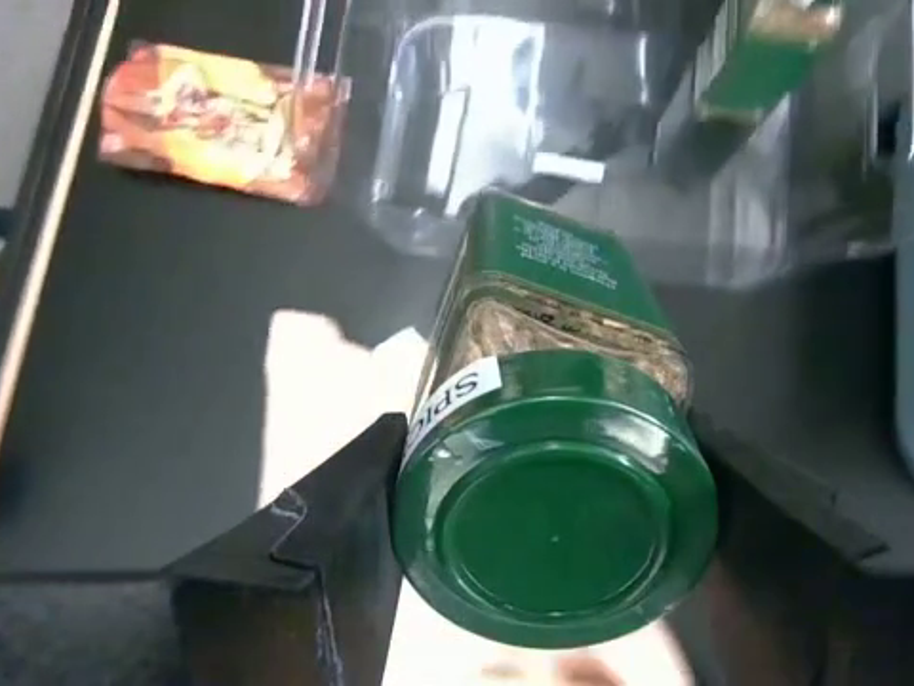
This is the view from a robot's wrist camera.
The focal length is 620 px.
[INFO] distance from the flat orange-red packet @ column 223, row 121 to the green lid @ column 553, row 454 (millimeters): 336
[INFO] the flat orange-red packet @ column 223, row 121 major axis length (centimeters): 13
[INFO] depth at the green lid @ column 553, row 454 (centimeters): 8
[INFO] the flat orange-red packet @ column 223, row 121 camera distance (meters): 0.34
